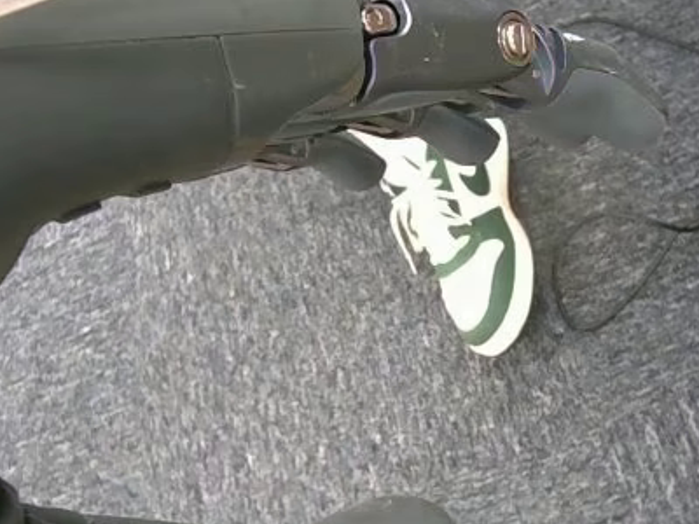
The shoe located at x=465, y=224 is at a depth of 66.4cm.
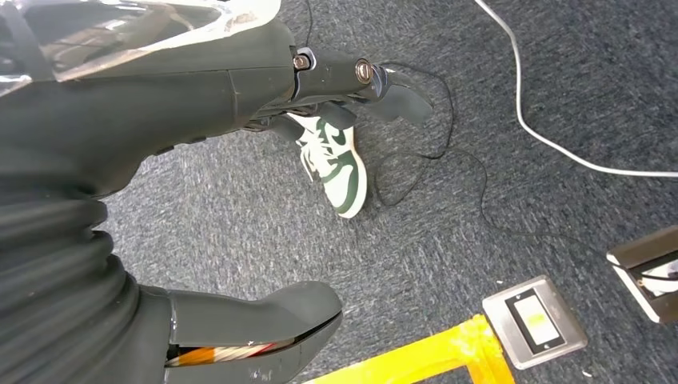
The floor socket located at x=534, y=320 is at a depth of 56.9cm.
